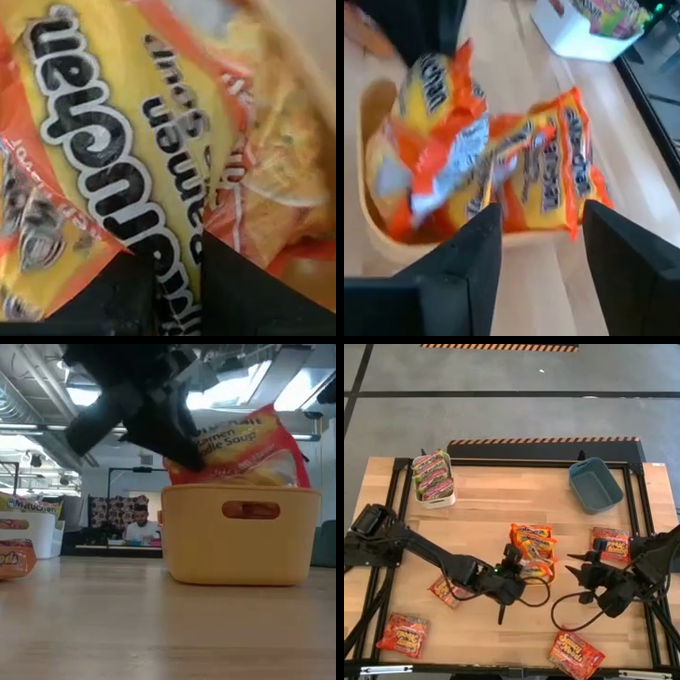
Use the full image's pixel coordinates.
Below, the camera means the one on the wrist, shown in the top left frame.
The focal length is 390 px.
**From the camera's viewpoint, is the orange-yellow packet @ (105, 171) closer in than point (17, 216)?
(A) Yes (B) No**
A

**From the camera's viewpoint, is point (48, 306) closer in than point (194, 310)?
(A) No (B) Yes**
A

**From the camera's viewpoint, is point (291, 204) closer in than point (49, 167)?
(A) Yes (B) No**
B

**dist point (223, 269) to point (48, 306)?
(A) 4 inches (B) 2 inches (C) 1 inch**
A

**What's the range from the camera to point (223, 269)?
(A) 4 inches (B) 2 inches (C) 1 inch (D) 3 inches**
D

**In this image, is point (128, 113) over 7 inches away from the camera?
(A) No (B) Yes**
A

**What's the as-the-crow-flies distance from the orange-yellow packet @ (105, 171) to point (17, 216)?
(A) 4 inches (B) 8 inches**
A

